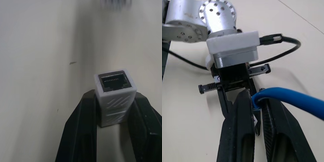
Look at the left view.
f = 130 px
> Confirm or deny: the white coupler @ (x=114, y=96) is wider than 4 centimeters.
No
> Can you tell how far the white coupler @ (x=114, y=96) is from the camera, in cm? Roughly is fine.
I'd say 7 centimeters.
